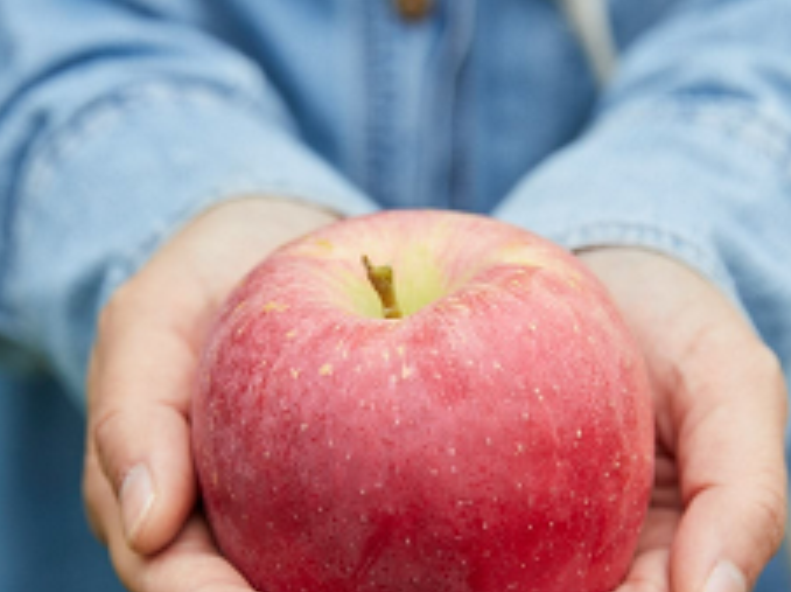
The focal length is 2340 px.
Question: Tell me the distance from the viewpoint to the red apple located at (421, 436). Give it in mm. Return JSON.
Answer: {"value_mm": 441}

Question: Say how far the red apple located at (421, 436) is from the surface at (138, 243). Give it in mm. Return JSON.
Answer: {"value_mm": 97}

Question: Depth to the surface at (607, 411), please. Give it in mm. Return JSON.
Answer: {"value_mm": 450}

